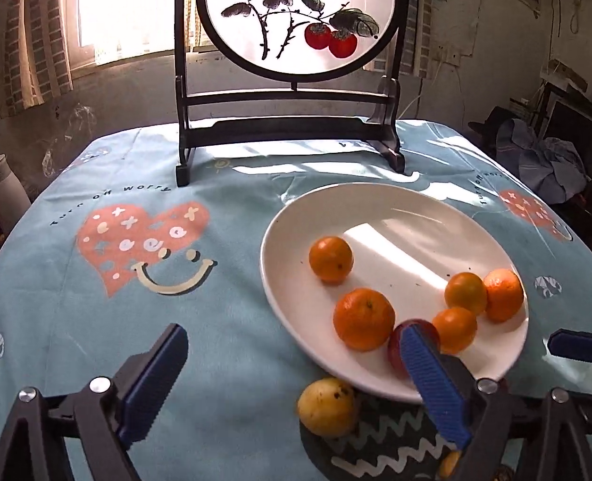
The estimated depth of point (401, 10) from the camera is 12.2in.
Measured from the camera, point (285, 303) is 8.2in away.
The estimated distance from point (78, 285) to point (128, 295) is 2.3in.
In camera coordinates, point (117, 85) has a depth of 30.7in.
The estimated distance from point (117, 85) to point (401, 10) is 37.2in.
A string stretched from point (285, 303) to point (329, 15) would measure 15.6in.
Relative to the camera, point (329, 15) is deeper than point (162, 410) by 6.8in.
